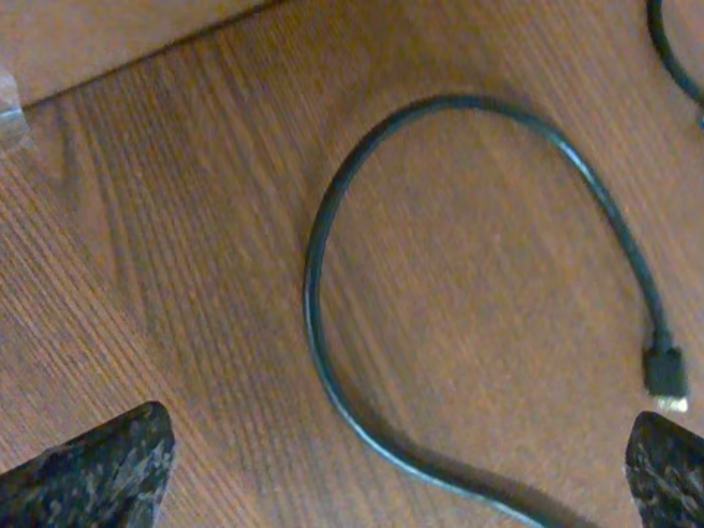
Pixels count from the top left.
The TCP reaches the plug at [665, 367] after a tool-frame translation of 11 cm to the right, 6 cm down and 10 cm forward.
